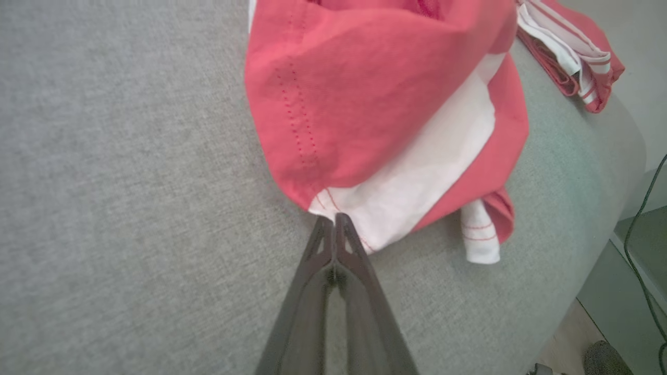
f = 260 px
Of the spot at pixel [182, 140] and the spot at pixel [316, 305], the lower depth value goes to the spot at pixel [316, 305].
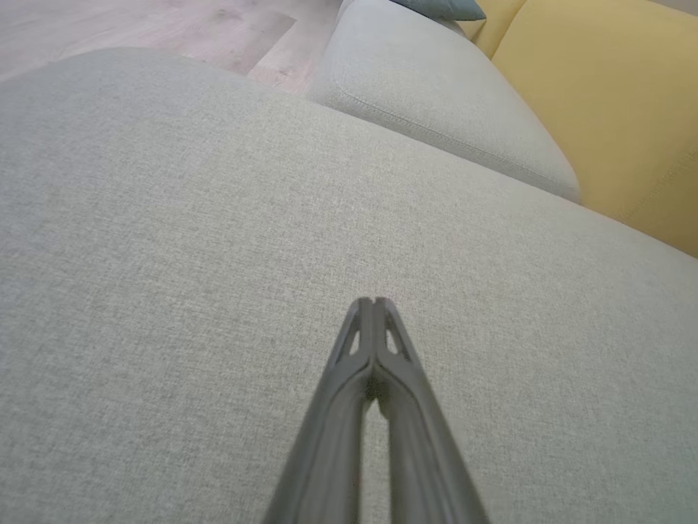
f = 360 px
Of the spot at pixel [116, 132] and the spot at pixel [113, 188], the lower depth value goes to the spot at pixel [113, 188].
